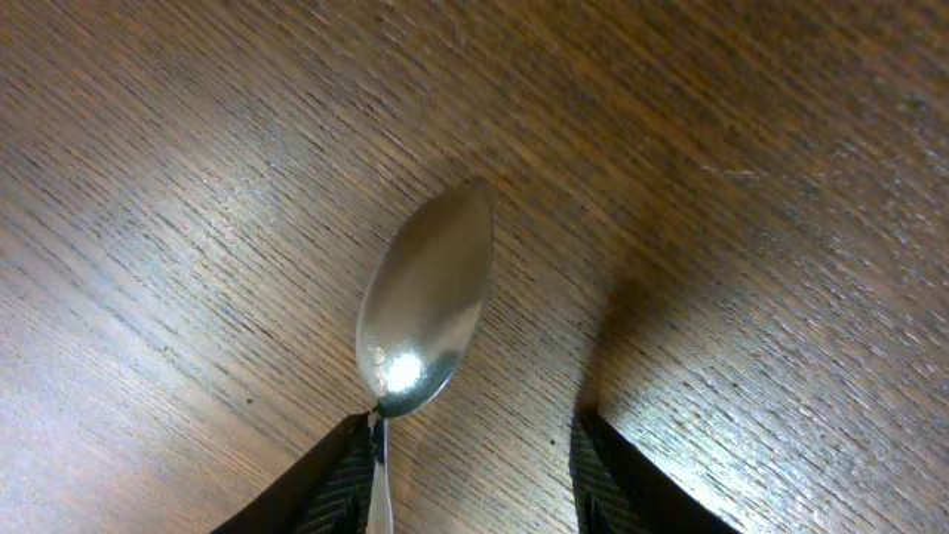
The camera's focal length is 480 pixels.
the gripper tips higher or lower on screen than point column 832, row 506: higher
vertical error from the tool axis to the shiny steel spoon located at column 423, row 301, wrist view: up by 2.9 cm
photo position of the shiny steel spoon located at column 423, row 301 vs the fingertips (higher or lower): higher
